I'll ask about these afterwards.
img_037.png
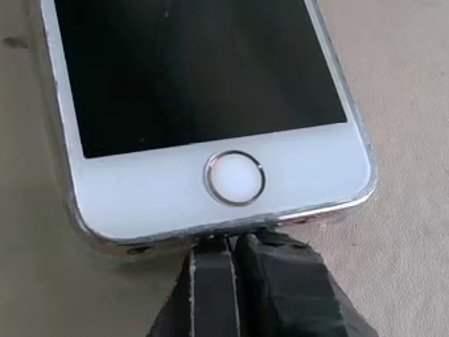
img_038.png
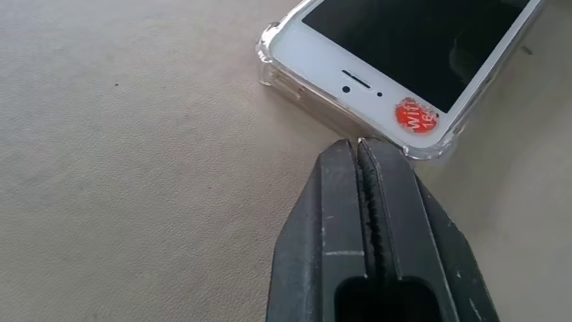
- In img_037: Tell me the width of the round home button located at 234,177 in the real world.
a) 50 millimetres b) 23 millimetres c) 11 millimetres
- c
